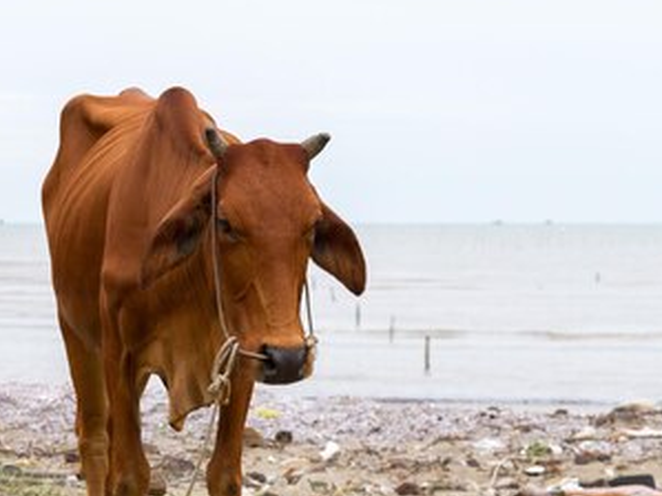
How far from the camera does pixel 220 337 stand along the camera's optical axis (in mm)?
6759

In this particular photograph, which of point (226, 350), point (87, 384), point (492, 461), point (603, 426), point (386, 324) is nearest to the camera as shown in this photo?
point (226, 350)

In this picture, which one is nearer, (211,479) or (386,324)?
(211,479)

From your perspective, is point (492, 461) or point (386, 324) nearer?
point (492, 461)

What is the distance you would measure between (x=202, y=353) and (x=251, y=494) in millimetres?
4773

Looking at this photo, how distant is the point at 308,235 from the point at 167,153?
3.37 feet

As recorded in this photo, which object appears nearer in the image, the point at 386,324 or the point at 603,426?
the point at 603,426

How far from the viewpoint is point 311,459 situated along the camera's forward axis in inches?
558

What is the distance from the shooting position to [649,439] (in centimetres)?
1675

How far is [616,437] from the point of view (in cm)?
1666

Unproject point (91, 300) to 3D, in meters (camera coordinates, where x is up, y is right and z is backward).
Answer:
(-0.25, -1.14, -8.13)

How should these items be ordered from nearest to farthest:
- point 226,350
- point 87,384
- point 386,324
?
point 226,350, point 87,384, point 386,324

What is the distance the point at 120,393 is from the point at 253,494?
4.30m

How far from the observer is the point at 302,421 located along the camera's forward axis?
18811 mm

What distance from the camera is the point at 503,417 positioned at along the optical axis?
64.4 feet

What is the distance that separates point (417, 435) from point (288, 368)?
11524 mm

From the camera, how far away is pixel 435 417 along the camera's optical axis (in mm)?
19541

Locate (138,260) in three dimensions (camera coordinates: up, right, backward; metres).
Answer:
(-0.05, -0.83, -7.32)

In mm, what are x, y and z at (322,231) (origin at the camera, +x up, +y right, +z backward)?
(67, -36, -6897)

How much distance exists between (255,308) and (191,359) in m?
0.72

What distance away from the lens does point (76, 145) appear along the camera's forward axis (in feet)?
30.4

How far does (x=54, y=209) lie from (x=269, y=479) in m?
4.19

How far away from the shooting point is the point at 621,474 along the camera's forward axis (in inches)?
529
